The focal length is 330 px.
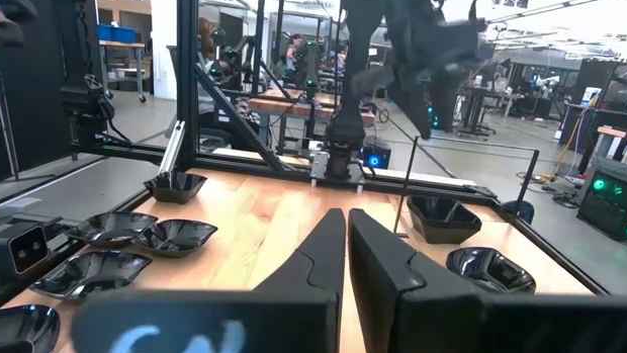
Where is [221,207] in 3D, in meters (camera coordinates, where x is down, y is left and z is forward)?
(0.053, 0.154, 0.560)

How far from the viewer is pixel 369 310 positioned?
3.31 inches

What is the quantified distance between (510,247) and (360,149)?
33.4cm

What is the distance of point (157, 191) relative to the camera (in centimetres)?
54.7

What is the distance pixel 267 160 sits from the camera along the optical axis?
721mm

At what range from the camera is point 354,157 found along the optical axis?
709mm

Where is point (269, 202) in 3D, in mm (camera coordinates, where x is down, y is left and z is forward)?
(47, 78, 593)

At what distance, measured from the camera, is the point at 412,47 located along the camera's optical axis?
1.281 feet

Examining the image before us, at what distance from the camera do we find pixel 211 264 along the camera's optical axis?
404mm

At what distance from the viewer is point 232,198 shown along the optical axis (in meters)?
0.595

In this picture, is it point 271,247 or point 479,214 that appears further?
point 479,214

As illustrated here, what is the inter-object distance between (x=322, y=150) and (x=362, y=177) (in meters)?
0.107

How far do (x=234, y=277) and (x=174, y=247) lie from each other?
0.089 m

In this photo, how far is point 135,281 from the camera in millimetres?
360

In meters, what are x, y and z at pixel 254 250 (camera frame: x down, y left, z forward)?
(0.098, 0.079, 0.444)

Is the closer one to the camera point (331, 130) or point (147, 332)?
point (147, 332)

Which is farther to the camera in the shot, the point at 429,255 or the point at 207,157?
the point at 207,157

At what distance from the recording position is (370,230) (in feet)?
0.293

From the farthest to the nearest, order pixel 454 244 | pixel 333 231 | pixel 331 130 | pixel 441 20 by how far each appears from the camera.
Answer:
pixel 331 130
pixel 454 244
pixel 441 20
pixel 333 231

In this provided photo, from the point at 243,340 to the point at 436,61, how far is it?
413 mm

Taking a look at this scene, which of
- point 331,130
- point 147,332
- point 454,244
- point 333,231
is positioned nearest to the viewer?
point 147,332

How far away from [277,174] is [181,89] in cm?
26.2

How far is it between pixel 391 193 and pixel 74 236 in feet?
1.739
